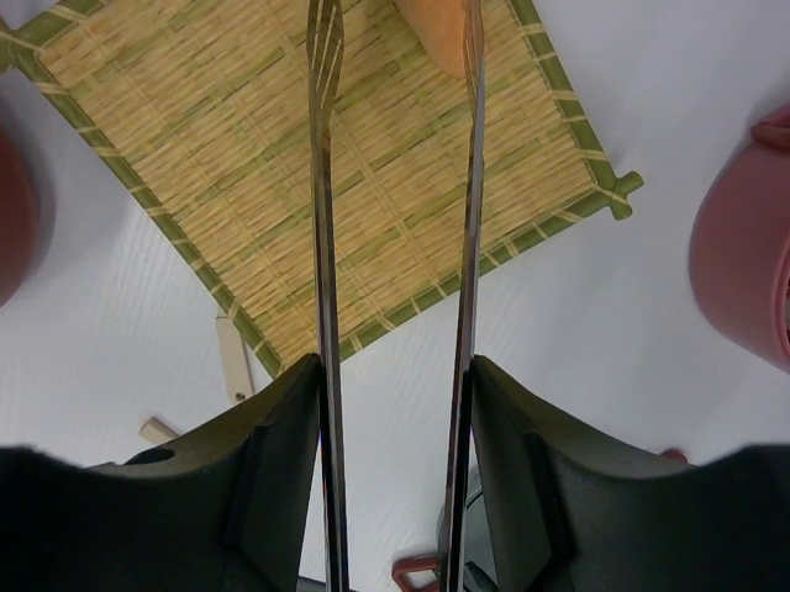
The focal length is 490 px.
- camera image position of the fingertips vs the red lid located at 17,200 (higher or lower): Lower
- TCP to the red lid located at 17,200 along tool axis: 100 mm
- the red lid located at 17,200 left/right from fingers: Left by 177 mm
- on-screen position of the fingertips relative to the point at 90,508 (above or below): Above
